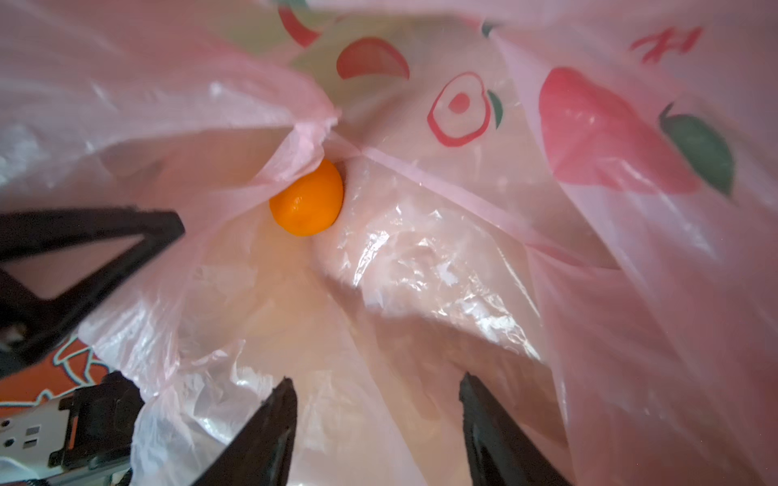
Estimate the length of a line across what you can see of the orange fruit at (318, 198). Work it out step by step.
Actual size ≈ 6.3 cm
Edges: (281, 226), (342, 181)
Apparent size = √((342 − 281)² + (226 − 181)²) = 76 px
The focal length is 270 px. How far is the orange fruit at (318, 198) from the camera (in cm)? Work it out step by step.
Depth = focal length × actual size / apparent size = 270 × 6.3 / 76 = 22.4 cm
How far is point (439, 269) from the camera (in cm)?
18.1
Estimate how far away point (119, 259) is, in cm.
12.6
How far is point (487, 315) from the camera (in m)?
0.156
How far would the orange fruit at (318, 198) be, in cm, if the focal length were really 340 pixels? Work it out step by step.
Depth = focal length × actual size / apparent size = 340 × 6.3 / 76 = 28.2 cm
